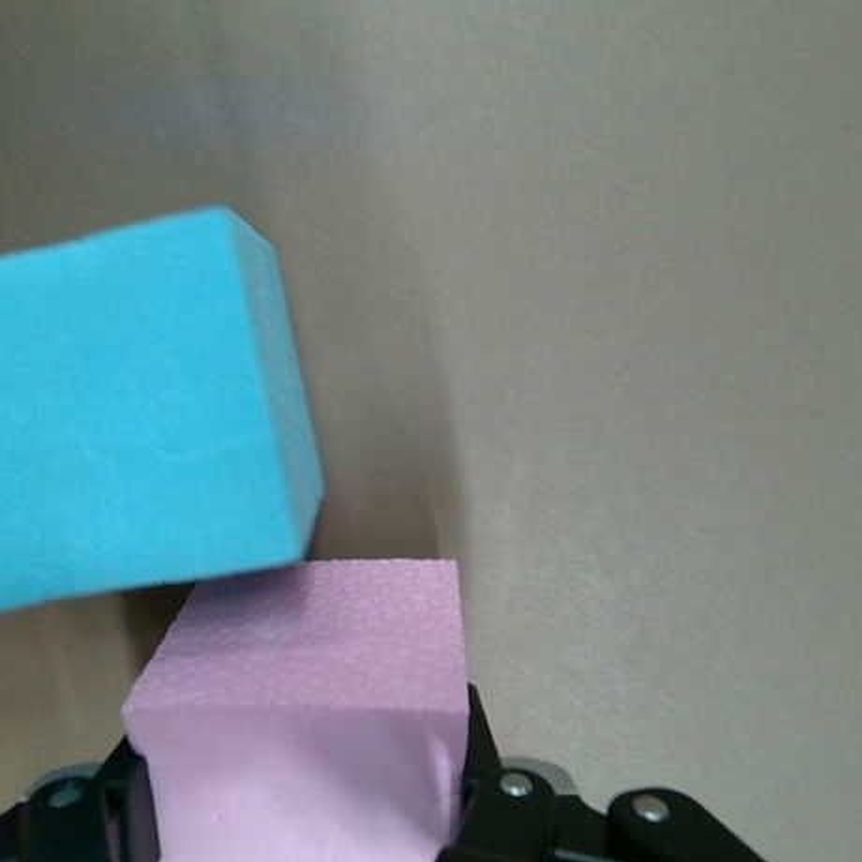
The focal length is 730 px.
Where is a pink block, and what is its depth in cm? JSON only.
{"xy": [295, 713], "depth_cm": 11.8}
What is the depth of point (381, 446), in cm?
18.0
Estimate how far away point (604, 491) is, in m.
0.182
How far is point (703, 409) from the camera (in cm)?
17.8
